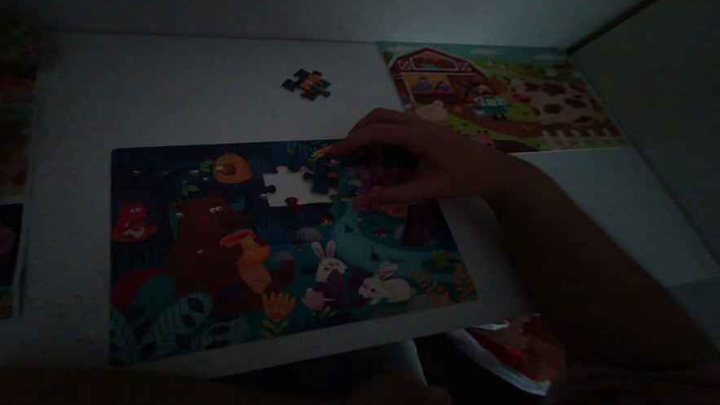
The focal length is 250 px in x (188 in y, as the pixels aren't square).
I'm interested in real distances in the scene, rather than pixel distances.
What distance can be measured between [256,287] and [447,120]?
33.0 centimetres

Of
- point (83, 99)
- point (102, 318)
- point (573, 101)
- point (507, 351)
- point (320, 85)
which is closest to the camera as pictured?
point (102, 318)

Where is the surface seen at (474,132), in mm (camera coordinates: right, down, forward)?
(130, -112, 358)

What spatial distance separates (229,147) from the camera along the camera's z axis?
224 mm

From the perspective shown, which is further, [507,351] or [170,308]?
[507,351]

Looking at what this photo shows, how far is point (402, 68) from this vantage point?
355 millimetres

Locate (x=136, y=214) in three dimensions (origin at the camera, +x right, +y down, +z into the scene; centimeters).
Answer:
(-18.4, 1.4, 16.8)

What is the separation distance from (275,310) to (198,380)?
80 millimetres

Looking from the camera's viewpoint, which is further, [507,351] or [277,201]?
[507,351]

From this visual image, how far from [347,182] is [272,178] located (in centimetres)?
7.5

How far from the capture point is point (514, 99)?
41.0 centimetres

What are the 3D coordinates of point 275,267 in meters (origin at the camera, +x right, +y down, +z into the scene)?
(-0.071, 0.074, 0.206)

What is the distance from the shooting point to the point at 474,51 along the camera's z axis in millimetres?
418

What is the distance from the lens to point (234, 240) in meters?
0.198

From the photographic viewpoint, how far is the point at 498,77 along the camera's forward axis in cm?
41.5

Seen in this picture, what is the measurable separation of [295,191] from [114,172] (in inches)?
6.51

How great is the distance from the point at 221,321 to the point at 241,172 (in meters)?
0.169

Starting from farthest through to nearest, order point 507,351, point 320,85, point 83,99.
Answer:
point 507,351, point 320,85, point 83,99

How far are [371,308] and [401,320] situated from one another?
3.0 cm

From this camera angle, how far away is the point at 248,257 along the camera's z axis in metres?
0.198

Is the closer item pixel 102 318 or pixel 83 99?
pixel 102 318

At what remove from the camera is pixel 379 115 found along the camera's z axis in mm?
245

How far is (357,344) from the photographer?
214 millimetres
